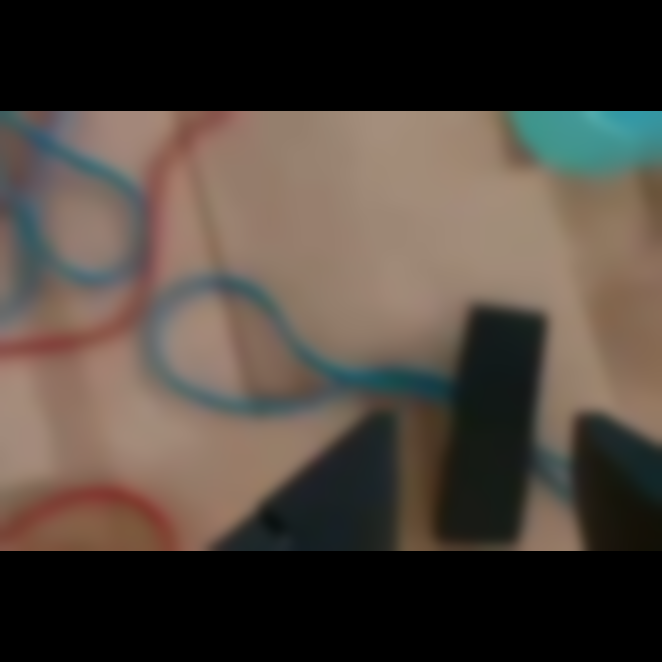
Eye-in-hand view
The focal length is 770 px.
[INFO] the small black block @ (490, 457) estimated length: 0.056 metres.
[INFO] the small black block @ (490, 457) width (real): 0.020 metres.
